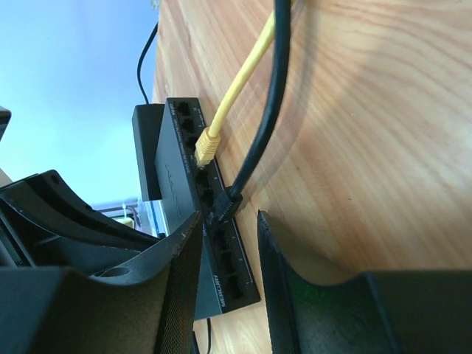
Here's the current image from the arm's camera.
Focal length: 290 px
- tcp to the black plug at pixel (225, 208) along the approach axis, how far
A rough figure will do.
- 0.01 m more.
